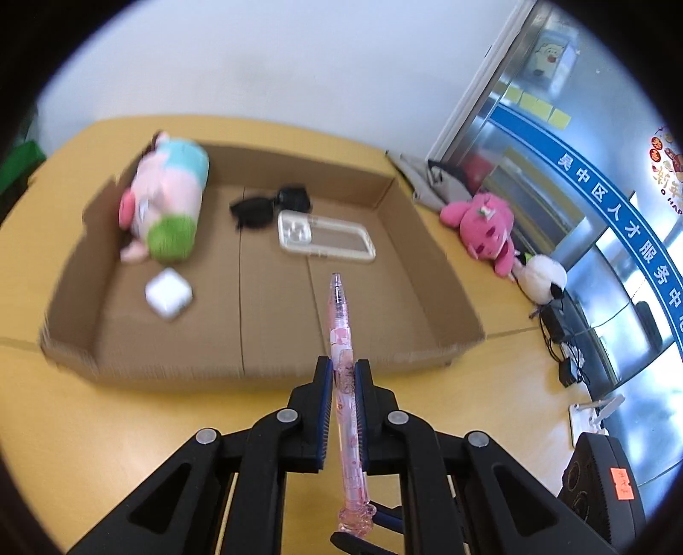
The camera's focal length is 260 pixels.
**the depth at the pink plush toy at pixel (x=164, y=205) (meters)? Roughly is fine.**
0.21 meters.

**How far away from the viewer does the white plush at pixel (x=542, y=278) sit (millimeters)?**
524 millimeters.

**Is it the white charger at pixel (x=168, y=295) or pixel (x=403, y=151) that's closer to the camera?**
The white charger at pixel (x=168, y=295).

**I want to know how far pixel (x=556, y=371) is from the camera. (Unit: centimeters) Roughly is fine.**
45 centimeters.

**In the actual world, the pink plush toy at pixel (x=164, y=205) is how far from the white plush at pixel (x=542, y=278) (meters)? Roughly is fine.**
0.76 meters.

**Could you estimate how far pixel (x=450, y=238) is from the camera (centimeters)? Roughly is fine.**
60 centimeters.

